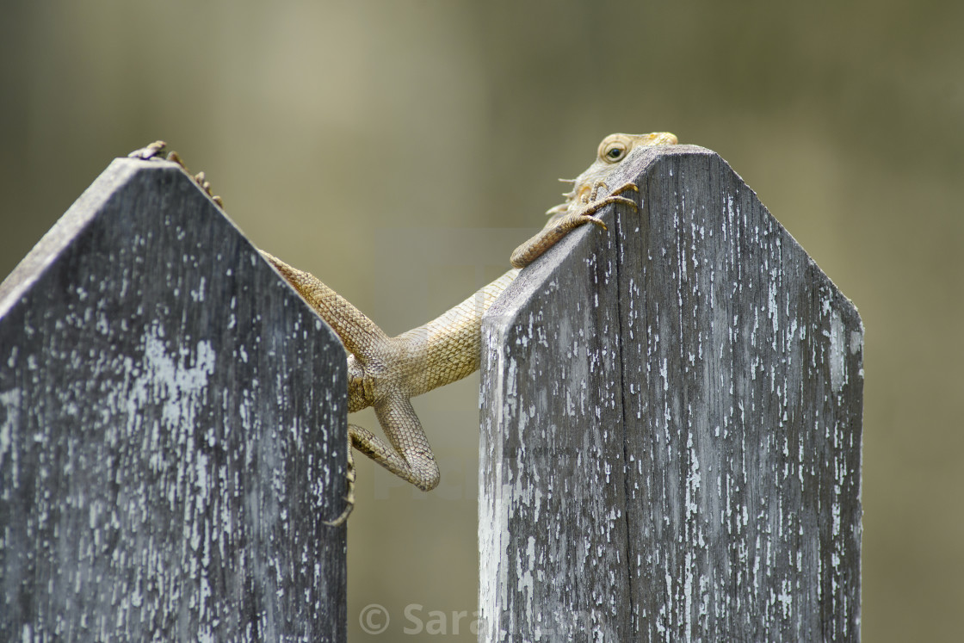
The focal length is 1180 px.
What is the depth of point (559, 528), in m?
0.20
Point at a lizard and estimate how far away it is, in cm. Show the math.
Position in the image: (439, 336)
Opposite edges: (327, 522), (666, 132)
Apparent size = √((666 - 327)² + (522 - 132)²) = 517 px
Physical size ≈ 11.5 cm
Depth = focal length × physical size / apparent size = 1180 × 11.5 / 517 = 26.2 cm
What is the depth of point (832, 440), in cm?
21.2
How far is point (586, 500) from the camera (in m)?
0.20
